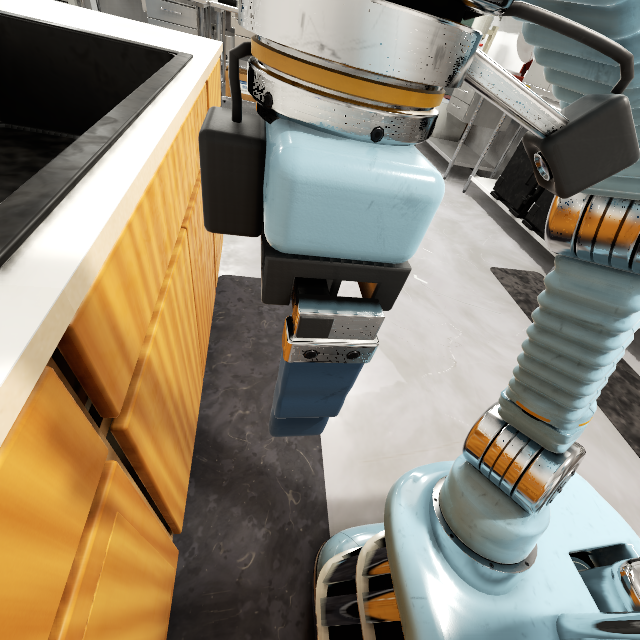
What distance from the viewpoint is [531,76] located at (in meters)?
2.615

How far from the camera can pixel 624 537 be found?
0.567 m

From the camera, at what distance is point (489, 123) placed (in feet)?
10.545

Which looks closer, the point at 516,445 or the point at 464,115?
the point at 516,445

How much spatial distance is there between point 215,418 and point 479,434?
896 mm

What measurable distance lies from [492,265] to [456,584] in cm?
228.7

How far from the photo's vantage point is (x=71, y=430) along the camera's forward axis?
9.48 inches

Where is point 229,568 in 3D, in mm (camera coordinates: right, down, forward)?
(-238, 654, 820)

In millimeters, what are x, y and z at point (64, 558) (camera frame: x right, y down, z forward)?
(-196, 183, 239)

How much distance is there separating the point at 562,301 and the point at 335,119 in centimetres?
31.5

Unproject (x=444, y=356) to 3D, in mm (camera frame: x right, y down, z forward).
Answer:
(619, 181, 1547)

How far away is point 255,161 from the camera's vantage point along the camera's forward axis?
102 millimetres

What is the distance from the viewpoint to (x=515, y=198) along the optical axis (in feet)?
8.539

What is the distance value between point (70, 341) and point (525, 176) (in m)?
3.164

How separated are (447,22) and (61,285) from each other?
0.822ft

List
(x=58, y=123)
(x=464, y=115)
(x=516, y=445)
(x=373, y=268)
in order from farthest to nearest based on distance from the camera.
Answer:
1. (x=464, y=115)
2. (x=58, y=123)
3. (x=516, y=445)
4. (x=373, y=268)

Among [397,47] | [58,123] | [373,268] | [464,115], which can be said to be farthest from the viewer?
[464,115]

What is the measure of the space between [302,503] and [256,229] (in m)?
1.033

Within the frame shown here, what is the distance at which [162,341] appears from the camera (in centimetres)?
50.0

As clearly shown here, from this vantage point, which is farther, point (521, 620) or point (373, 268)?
point (521, 620)

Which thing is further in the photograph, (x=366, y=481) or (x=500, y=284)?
(x=500, y=284)

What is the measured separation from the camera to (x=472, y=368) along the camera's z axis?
5.016 ft

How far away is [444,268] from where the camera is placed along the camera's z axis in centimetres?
214.2
